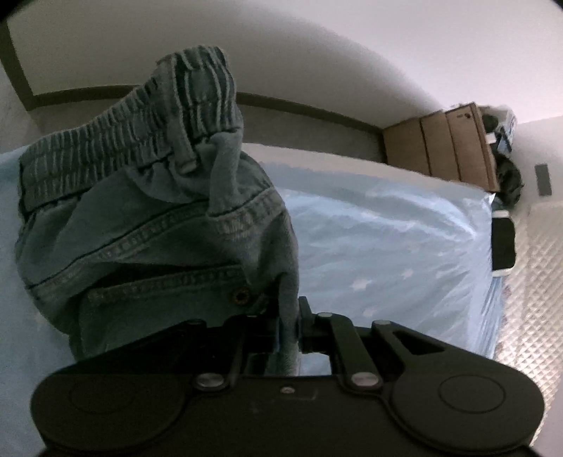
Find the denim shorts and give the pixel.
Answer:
(151,225)

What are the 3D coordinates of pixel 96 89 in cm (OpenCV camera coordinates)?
(-60.7, -47.3, 54.0)

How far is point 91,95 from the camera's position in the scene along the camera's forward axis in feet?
1.82

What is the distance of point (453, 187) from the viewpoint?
2.110 feet

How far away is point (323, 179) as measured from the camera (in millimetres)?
344

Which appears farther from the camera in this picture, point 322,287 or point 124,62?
point 124,62

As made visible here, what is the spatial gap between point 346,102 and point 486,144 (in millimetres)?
636

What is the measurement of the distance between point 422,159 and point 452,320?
79.5 centimetres

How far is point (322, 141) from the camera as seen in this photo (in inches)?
41.50

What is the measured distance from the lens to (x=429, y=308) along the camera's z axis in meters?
0.50

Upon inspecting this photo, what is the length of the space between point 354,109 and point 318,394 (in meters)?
1.15

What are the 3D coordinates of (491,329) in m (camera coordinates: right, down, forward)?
(0.926, 0.411, 0.865)

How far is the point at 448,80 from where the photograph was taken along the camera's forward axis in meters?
0.68

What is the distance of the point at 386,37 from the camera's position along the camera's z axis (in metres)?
0.50

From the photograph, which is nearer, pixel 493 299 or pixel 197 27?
pixel 197 27

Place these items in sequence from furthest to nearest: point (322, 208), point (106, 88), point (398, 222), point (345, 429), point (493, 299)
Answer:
point (493, 299)
point (106, 88)
point (398, 222)
point (322, 208)
point (345, 429)

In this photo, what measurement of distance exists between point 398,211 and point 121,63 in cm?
79.5

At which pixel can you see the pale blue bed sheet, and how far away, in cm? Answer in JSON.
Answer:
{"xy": [380, 239], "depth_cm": 40.4}

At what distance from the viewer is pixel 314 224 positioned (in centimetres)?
33.2
